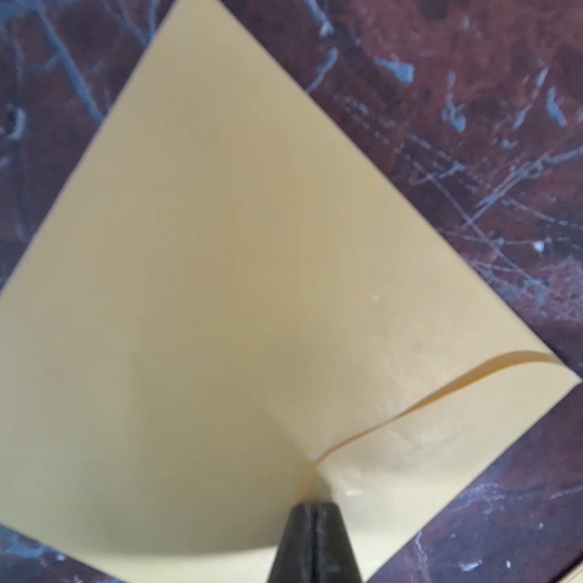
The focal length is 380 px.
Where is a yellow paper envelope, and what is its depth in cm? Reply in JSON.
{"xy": [236, 312], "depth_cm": 7.8}
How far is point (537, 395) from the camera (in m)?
0.094
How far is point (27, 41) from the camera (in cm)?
6.1
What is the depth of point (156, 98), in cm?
6.5
